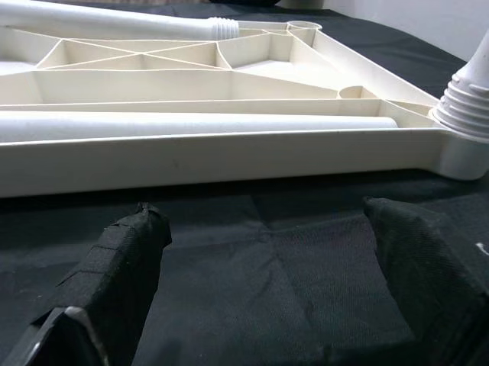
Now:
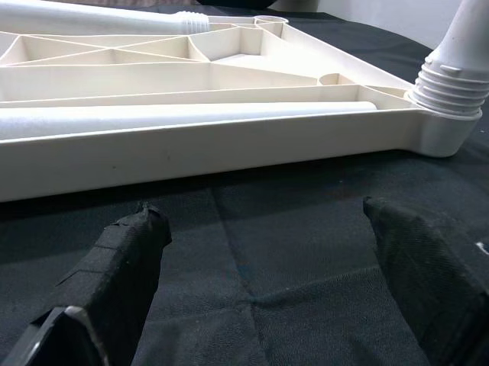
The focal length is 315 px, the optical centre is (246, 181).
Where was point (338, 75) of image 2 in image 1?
[361, 87]
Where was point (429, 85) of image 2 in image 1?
[455, 105]
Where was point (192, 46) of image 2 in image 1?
[219, 53]
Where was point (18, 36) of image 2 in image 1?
[60, 40]
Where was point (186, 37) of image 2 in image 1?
[215, 43]
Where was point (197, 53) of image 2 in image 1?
[222, 60]
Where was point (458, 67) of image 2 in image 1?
[487, 87]
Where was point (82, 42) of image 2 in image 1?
[117, 46]
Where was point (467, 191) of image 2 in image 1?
out of view
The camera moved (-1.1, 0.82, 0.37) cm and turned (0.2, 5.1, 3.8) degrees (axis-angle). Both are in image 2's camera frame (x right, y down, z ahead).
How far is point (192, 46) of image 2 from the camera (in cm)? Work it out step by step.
Same point in image 1: (219, 53)
Lens distortion: small
With the camera's turn undone = (219, 53) rotated by (-0.2, -5.1, -3.8) degrees = (182, 56)
Disparity in x = 182 - 192 = -10 px
Pixels from centre = 182 - 246 = -64 px
Depth = (focal length · move right - pixels from centre · move ahead) / disparity = (315 · (-1.1) - (-64) · 0.37) / (-10) = (-346.5 - (-23.68)) / (-10) = -322.82 / (-10) = 32.3 cm
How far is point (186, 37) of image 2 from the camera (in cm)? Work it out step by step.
Same point in image 1: (215, 43)
Lens distortion: small
With the camera's turn undone = (215, 43) rotated by (-0.2, -5.1, -3.8) degrees = (177, 46)
Disparity in x = 177 - 186 = -9 px, too small to triangulate
Estimated depth ≈ 34.5 cm
